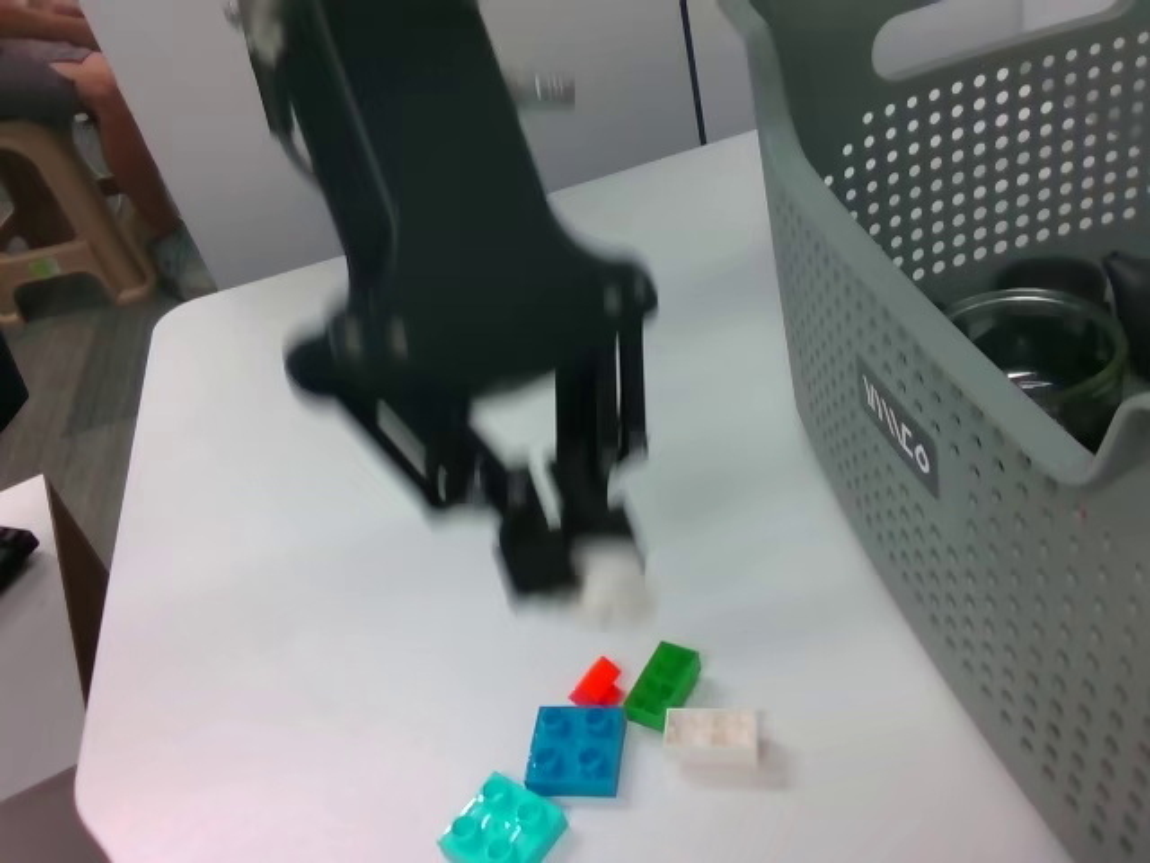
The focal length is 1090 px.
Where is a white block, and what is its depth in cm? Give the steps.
Location: (721, 738)
Edges: (665, 735), (756, 738)
Apparent size = sqrt((756 - 665)^2 + (738 - 735)^2) = 91 px
True size ≈ 3.1 cm
Distance = focal length * true size / apparent size = 1090 * 3.1 / 91 = 37.1 cm
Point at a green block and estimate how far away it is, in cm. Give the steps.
Location: (665, 684)
Edges: (641, 723), (686, 649)
Apparent size = sqrt((686 - 641)^2 + (723 - 649)^2) = 87 px
True size ≈ 3.2 cm
Distance = focal length * true size / apparent size = 1090 * 3.2 / 87 = 40.1 cm
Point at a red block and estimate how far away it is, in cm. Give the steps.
Location: (597, 691)
Edges: (590, 705), (617, 667)
Apparent size = sqrt((617 - 590)^2 + (705 - 667)^2) = 47 px
True size ≈ 1.7 cm
Distance = focal length * true size / apparent size = 1090 * 1.7 / 47 = 39.4 cm
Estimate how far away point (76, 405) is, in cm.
210.7
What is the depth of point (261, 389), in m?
0.62
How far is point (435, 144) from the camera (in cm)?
23.9
